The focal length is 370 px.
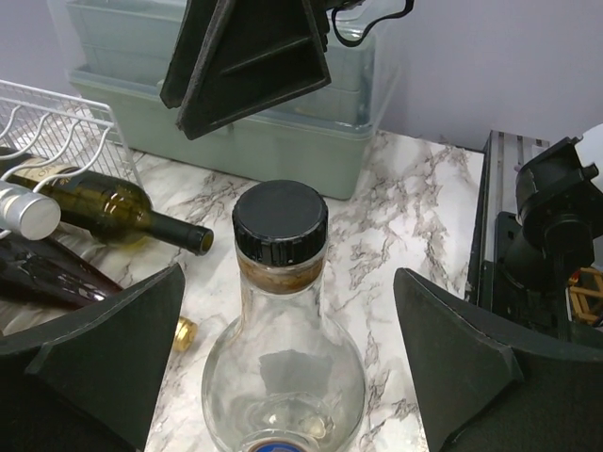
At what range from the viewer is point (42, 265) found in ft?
1.11

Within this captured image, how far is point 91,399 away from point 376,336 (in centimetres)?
30.5

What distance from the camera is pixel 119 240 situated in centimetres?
39.4

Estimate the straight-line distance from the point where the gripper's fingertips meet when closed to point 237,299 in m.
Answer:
0.25

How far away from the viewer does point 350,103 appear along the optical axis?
402 millimetres

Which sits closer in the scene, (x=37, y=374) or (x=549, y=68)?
(x=37, y=374)

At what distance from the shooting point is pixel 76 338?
0.262ft

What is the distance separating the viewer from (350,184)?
0.47 metres

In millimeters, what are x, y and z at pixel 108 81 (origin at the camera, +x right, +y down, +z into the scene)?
(-257, -195, 479)

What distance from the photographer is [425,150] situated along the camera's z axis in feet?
1.94

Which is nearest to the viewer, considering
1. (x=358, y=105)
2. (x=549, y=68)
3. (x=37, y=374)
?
(x=37, y=374)

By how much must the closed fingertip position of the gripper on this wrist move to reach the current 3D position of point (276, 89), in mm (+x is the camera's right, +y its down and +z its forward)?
(-8, -94, 46)

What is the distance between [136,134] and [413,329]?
52.3 centimetres

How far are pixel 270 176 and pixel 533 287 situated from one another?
33.4cm

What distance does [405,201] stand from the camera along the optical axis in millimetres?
501

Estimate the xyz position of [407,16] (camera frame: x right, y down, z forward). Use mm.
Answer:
(155, -324, 552)

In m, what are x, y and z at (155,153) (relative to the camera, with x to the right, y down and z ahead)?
(-0.223, -0.115, 0.551)

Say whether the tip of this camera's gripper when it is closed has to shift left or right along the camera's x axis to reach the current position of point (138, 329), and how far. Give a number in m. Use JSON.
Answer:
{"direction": "left", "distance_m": 0.043}

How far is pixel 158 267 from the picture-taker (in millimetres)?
409

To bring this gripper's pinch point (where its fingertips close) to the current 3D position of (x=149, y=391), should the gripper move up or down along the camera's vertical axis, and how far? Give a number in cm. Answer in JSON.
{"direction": "down", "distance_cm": 3.2}

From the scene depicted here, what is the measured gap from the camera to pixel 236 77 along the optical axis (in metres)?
0.19

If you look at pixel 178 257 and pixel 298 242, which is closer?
pixel 298 242

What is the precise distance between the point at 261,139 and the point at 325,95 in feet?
0.32

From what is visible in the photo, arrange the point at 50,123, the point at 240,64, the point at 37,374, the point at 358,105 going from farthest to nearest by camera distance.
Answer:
the point at 50,123, the point at 358,105, the point at 240,64, the point at 37,374

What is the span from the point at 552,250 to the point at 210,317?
1.056 feet

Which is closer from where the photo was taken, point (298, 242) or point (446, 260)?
point (298, 242)

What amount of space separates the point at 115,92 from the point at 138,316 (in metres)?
0.46
